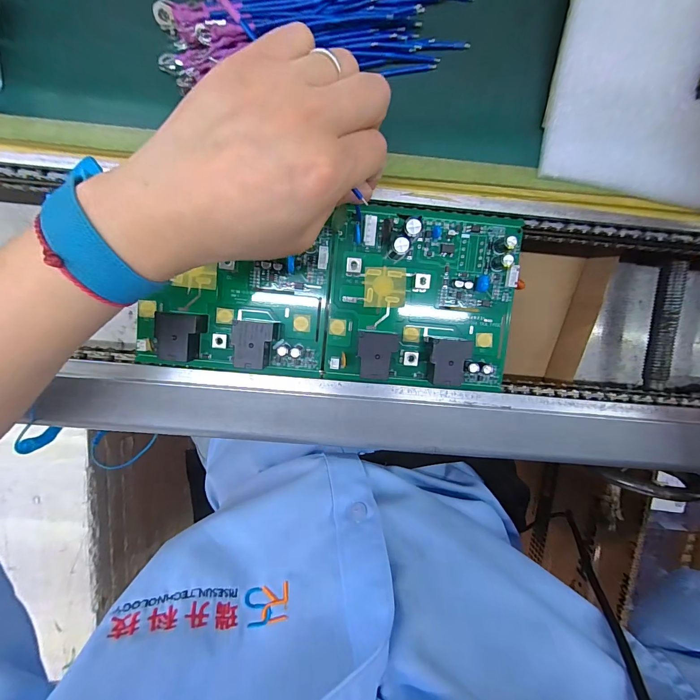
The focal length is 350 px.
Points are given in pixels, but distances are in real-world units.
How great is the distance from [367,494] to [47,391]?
226 millimetres

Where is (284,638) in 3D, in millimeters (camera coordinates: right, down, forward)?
(-32, 143, 171)

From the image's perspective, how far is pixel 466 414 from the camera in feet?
0.84

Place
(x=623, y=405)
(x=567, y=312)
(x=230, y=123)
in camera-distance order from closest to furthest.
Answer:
1. (x=230, y=123)
2. (x=623, y=405)
3. (x=567, y=312)

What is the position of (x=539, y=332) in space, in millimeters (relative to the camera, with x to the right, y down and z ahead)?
(202, -19, 368)

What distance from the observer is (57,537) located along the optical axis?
0.50m

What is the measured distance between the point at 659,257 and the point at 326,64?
0.37 metres

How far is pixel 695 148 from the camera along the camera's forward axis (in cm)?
21.3

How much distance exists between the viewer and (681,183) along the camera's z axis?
21.8 cm

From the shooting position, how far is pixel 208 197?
0.14 m

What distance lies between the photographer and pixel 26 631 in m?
0.18

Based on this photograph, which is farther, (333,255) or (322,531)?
(333,255)

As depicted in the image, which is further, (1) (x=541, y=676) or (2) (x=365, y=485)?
(2) (x=365, y=485)

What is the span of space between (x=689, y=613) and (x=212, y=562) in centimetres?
29.0

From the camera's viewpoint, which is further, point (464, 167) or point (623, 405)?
point (623, 405)

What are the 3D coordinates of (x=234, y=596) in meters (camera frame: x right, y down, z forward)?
(-0.060, 0.129, 0.180)

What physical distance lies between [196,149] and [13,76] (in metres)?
0.19

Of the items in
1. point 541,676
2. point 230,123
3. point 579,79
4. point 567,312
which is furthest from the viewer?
point 567,312

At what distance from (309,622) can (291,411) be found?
118 millimetres

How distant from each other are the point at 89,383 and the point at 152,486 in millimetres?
585

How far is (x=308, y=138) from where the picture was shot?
141 millimetres

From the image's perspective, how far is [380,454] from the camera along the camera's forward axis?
0.32m

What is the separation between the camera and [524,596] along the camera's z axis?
0.21 metres
